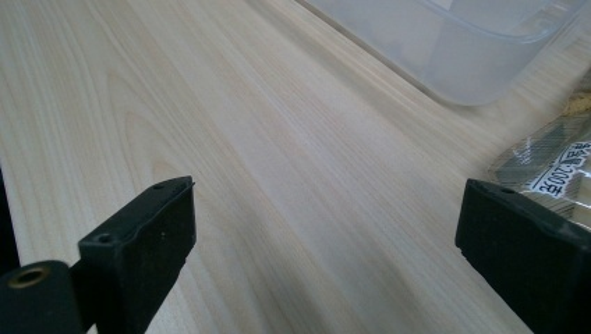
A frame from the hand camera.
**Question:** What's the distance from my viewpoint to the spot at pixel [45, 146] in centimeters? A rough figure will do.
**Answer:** about 16cm

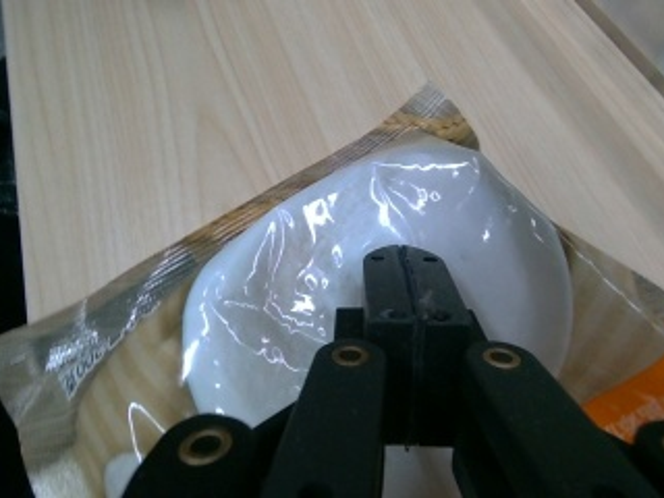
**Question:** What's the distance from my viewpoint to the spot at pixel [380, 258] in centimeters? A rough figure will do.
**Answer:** about 10cm

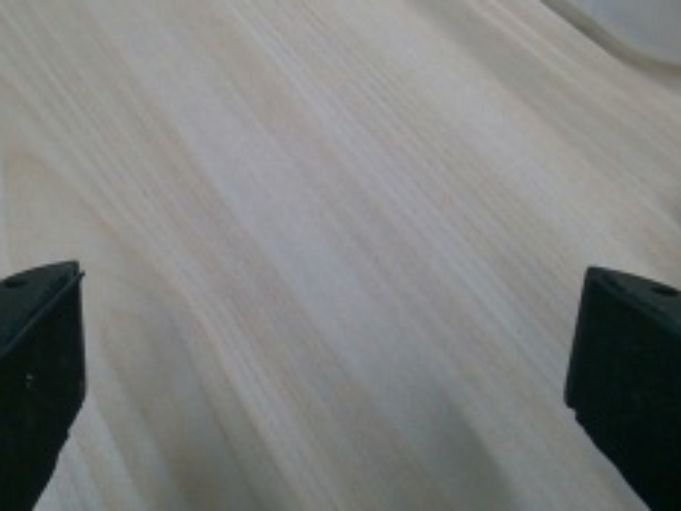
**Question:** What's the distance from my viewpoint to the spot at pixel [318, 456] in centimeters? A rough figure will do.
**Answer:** about 12cm

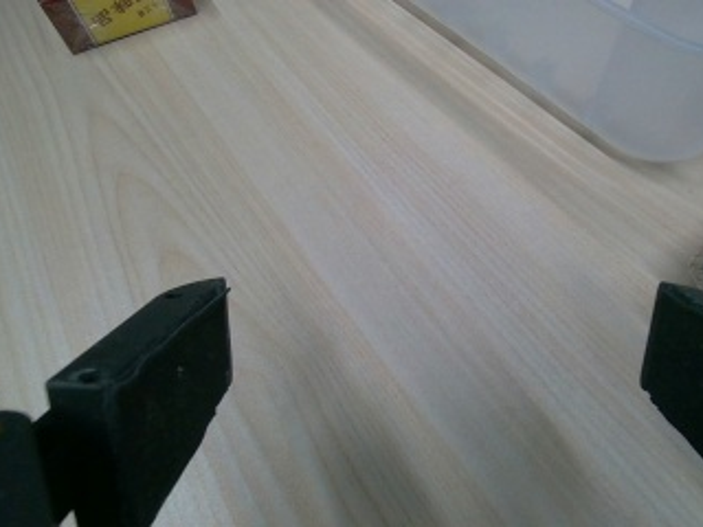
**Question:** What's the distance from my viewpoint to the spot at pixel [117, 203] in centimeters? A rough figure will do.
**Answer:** about 17cm

